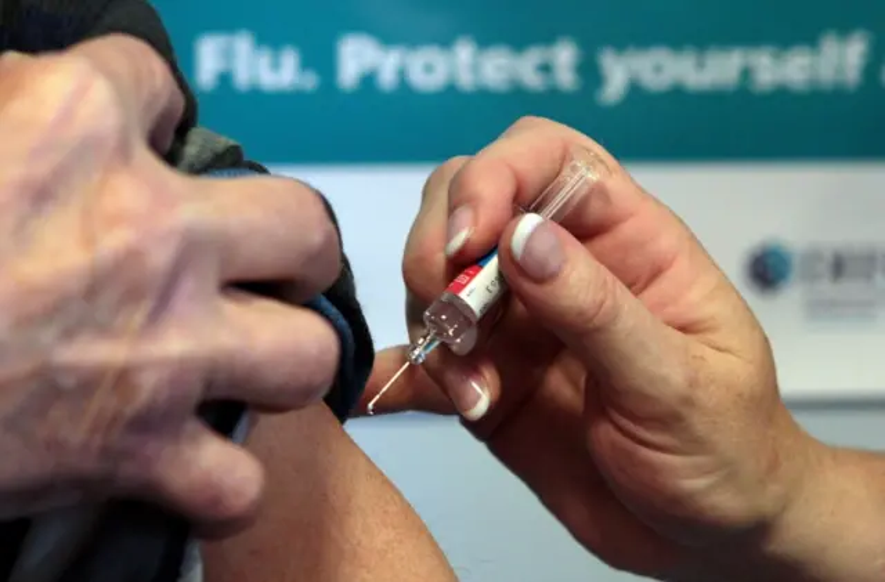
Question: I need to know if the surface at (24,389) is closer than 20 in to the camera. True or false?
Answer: true

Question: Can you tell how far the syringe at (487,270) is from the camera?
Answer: In this image, the depth of the syringe at (487,270) is roughly 14.4 in.

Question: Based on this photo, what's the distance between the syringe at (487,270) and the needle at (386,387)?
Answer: From the syringe at (487,270) to the needle at (386,387) it is 1.9 in.

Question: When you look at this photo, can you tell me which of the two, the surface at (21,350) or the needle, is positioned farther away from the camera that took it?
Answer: Looking at the surface at (21,350) and the needle, the one further back is the needle.

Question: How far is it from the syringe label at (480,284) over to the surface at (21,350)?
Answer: Taking depth into account, the syringe label at (480,284) and the surface at (21,350) are 5.7 in apart.

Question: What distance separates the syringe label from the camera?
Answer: The range from the camera to the syringe label is 14.3 in.

